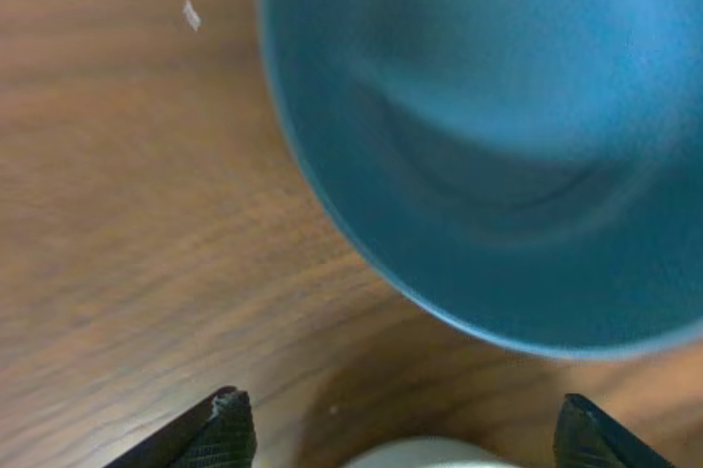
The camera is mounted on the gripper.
Centering the tool tip on the dark blue bowl seen at 575,117 calls for a sideways translation of 64 mm to the right.
